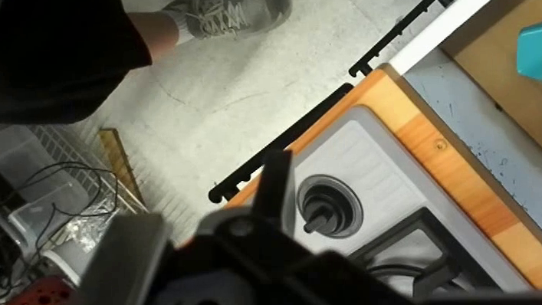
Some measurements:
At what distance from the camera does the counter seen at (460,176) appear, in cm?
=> About 34.0 centimeters.
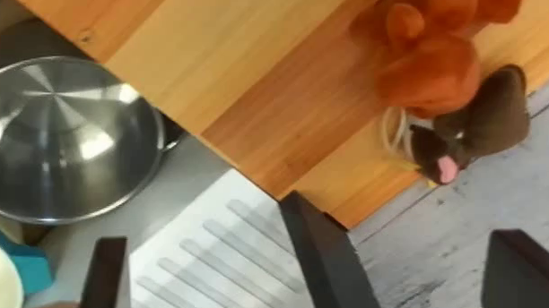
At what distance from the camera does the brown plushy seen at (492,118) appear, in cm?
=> About 31.3 centimeters.
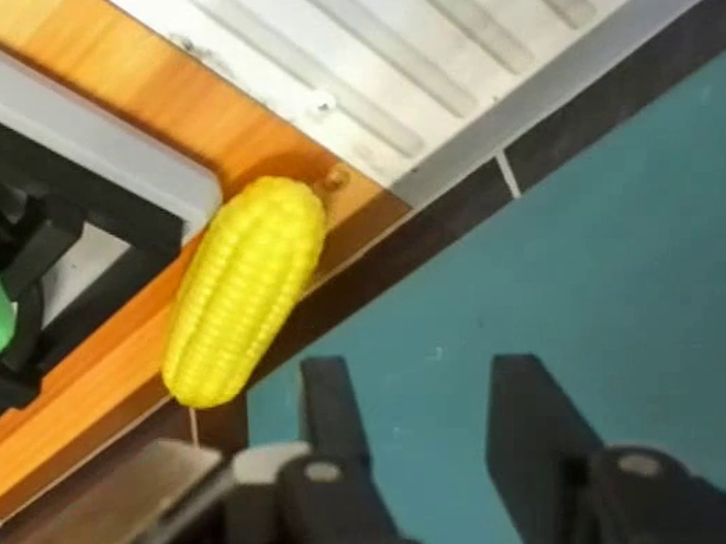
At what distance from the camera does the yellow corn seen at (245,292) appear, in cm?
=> About 29.1 centimeters.
